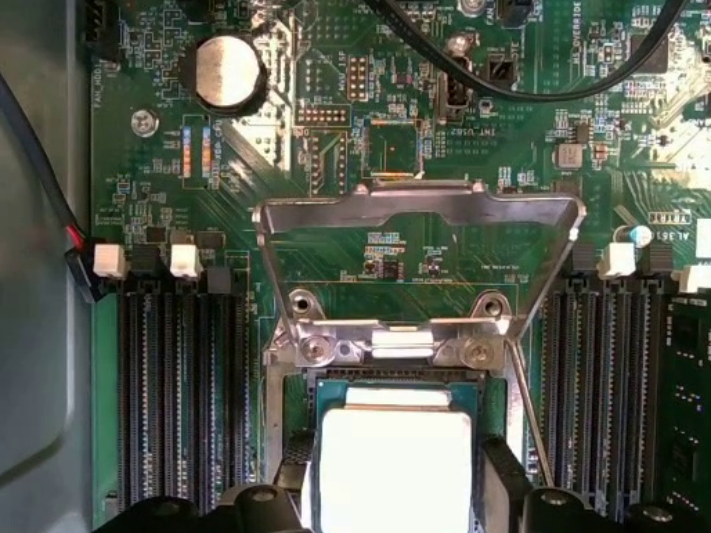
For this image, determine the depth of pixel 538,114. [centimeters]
16.0 centimetres
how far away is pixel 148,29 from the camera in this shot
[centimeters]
16.0 centimetres
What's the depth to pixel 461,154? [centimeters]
16.0 centimetres
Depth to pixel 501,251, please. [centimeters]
16.0 centimetres
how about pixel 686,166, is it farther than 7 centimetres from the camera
yes
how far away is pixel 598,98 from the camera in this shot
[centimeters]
16.0 centimetres
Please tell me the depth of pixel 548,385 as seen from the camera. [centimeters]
15.8 centimetres
